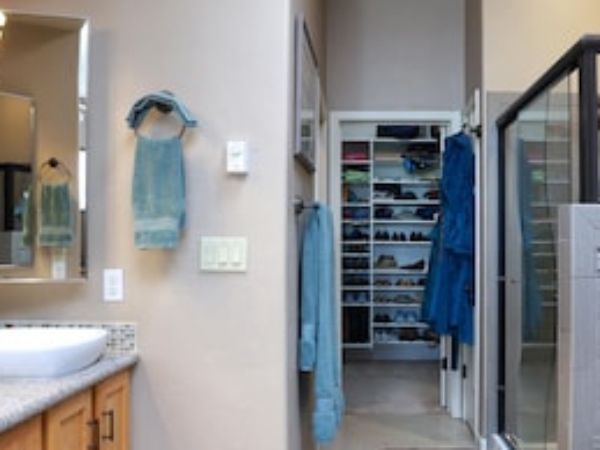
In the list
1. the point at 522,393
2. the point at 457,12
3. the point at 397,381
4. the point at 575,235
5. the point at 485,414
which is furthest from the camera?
the point at 397,381

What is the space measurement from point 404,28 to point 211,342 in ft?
9.60

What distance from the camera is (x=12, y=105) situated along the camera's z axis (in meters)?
2.27

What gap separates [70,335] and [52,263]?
29cm

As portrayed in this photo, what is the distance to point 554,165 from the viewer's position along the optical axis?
2436mm

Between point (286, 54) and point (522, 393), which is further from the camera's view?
point (522, 393)

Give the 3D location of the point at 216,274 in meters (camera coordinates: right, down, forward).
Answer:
(-0.28, 0.18, 2.18)

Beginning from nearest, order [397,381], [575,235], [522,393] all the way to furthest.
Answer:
[575,235] < [522,393] < [397,381]

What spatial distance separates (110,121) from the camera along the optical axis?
2.27 metres

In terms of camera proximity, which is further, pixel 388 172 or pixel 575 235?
pixel 388 172

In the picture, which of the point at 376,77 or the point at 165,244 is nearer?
the point at 165,244

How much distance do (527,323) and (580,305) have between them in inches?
35.4

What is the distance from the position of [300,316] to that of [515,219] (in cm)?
133

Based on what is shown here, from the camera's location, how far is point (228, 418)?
84.6 inches

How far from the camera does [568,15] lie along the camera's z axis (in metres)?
3.31

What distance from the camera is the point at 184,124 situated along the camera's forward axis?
219 centimetres

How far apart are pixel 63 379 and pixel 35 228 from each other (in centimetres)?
66

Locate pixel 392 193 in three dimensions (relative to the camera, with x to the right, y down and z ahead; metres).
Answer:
(0.93, -0.29, 5.88)

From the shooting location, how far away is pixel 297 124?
2344 mm

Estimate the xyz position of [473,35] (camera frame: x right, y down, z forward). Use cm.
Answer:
(108, -114, 371)

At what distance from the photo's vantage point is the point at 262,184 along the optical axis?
2.18m

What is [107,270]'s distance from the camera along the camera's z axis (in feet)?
7.36

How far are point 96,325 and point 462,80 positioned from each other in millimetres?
3034
